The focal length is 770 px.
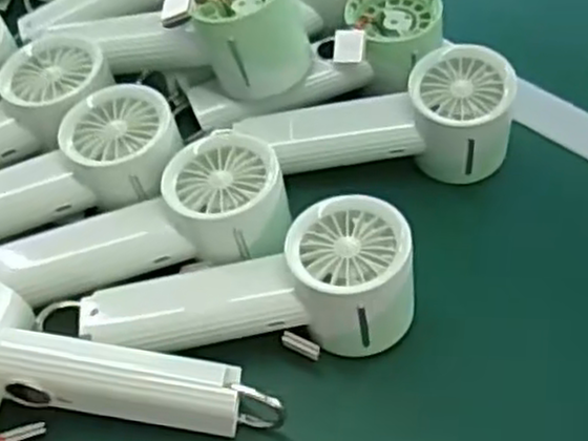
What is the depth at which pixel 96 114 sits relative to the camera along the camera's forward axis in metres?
0.45

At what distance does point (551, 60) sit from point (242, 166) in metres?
0.85

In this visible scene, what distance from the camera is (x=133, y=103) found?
45.6cm

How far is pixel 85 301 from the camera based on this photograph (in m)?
0.41

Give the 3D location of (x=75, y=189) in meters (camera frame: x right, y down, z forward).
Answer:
(-0.123, -0.017, 0.445)

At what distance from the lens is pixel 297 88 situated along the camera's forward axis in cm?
50.1

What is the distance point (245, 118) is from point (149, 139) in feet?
0.27

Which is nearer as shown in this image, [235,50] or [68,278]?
[68,278]

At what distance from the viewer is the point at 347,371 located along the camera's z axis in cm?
41.9

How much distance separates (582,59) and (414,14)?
0.68 metres

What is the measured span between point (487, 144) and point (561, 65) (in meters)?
0.74

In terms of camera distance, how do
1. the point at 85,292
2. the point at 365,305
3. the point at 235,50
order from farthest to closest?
the point at 235,50
the point at 85,292
the point at 365,305

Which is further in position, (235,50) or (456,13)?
(456,13)

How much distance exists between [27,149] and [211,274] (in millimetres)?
147

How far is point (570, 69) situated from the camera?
1119 millimetres

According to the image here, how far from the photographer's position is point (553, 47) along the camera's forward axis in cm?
112.6

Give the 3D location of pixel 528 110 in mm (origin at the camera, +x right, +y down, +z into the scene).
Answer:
(178, -83, 581)

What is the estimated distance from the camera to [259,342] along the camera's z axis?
0.41m

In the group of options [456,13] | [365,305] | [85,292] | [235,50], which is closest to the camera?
[365,305]

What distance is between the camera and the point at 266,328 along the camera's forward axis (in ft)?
1.30

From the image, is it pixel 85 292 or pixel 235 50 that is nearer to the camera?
pixel 85 292

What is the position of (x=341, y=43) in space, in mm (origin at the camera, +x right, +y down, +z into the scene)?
(31, -113, 499)

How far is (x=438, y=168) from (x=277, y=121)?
0.11 metres
